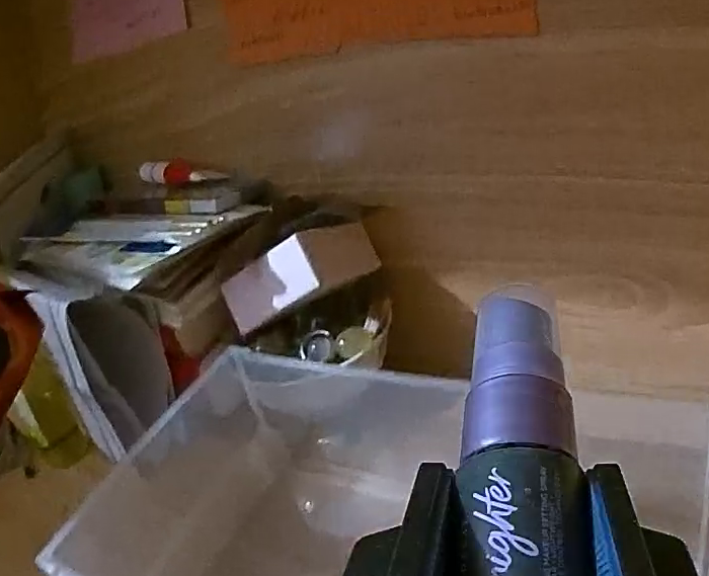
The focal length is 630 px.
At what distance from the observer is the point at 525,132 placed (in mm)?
312

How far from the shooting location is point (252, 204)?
41.9 centimetres

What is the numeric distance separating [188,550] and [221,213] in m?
0.197

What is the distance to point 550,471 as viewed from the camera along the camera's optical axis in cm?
10.5

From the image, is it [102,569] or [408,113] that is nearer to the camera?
[102,569]

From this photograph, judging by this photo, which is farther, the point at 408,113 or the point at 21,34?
the point at 21,34

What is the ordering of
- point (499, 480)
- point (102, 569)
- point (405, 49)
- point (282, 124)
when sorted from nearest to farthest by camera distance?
point (499, 480), point (102, 569), point (405, 49), point (282, 124)

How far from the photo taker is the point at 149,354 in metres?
0.376

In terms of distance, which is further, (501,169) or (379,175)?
(379,175)

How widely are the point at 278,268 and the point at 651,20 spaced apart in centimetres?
23.4

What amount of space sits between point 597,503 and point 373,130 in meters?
0.294

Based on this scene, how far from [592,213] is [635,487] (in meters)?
0.146

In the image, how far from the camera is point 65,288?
1.126 feet

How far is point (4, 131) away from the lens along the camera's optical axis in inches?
19.52

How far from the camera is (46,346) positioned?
1.285 feet

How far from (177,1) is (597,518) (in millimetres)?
411

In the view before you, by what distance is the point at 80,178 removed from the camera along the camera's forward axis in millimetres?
495

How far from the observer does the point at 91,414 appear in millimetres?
378

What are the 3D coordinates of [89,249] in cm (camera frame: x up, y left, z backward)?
(2.6, 17.2, -37.5)

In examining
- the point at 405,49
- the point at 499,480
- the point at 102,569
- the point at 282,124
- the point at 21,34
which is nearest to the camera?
the point at 499,480

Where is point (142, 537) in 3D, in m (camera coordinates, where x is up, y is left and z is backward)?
(-0.115, 0.109, -0.275)

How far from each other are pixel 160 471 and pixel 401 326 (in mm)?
193

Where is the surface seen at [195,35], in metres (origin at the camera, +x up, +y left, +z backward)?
(0.169, 0.115, -0.393)
